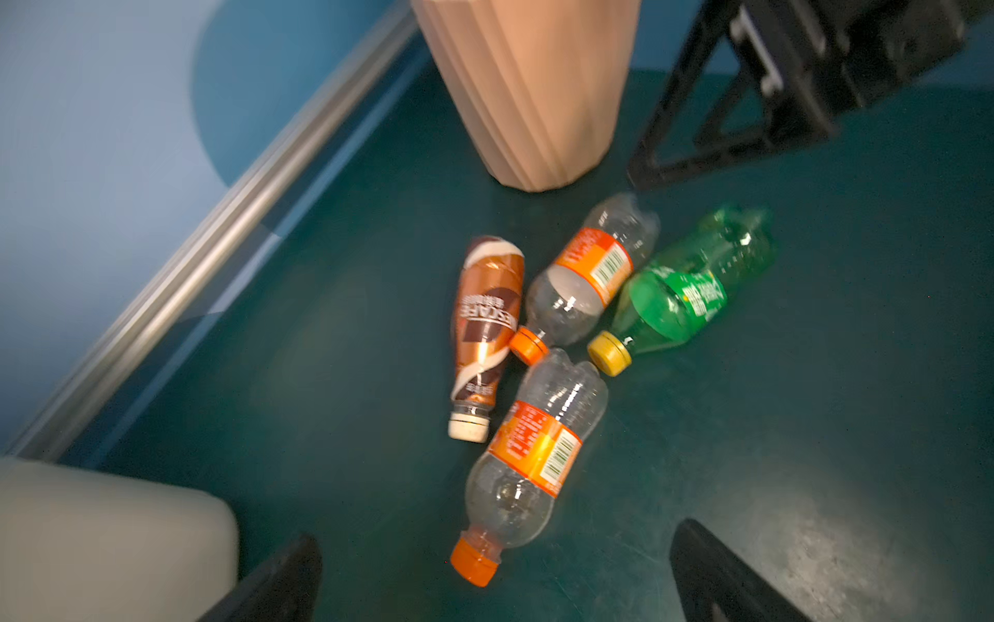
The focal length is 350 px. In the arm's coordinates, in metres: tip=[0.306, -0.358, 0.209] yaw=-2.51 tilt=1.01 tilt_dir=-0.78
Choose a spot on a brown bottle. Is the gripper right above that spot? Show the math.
Brown bottle: pixel (488, 299)
Going straight down, the gripper lands at: (553, 546)
Error right in the image: about -0.031 m
Error up in the image: about 0.165 m
Image right, in the arm's axes = (cos(yaw), sin(yaw)) = (cos(-2.51), sin(-2.51)) = (-0.807, -0.590)
Image up, in the arm's axes = (-sin(yaw), cos(yaw)) = (0.590, -0.807)
Move = error right * image right + error up * image up = -0.031 * (-0.807, -0.590) + 0.165 * (0.590, -0.807) = (0.122, -0.115) m
New position = tip + move = (0.306, -0.358) + (0.122, -0.115) = (0.428, -0.473) m
Distance to move = sqrt(0.122^2 + (-0.115)^2) = 0.168 m
Lined up (within 0.02 m)? 0.168 >= 0.02, so no
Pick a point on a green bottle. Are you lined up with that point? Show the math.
Green bottle: pixel (671, 299)
Going straight down, the gripper lands at: (553, 546)
Error right in the image: about 0.106 m
Error up in the image: about 0.143 m
Image right, in the arm's axes = (cos(yaw), sin(yaw)) = (cos(-2.51), sin(-2.51)) = (-0.807, -0.590)
Image up, in the arm's axes = (-sin(yaw), cos(yaw)) = (0.590, -0.807)
Move = error right * image right + error up * image up = 0.106 * (-0.807, -0.590) + 0.143 * (0.590, -0.807) = (-0.001, -0.178) m
New position = tip + move = (0.306, -0.358) + (-0.001, -0.178) = (0.305, -0.536) m
Distance to move = sqrt((-0.001)^2 + (-0.178)^2) = 0.178 m
Lined up (within 0.02 m)? 0.178 >= 0.02, so no
